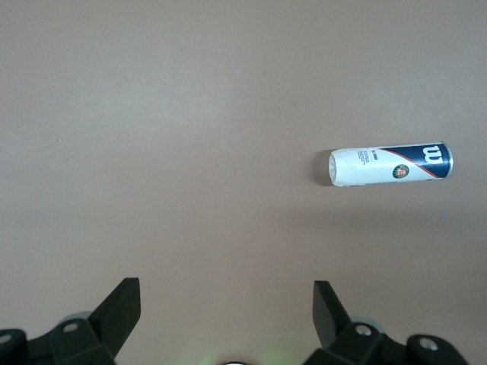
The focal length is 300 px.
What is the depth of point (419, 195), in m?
0.62
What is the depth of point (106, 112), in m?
0.62
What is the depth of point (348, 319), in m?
0.12
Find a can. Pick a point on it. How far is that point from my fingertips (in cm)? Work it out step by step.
Where the fingertips would meet: pixel (227, 297), depth: about 16.4 cm
Can: pixel (420, 161), depth: about 54.1 cm
Ahead = object depth - fingertip depth = 54.1 - 16.4 = 37.7 cm
Right of the fingertips: about 33.3 cm
Down from the fingertips: about -10.7 cm
Total distance = sqrt(ahead^2 + right^2 + down^2) = sqrt(37.7^2 + 33.3^2 + (-10.7)^2) = 51.4 cm
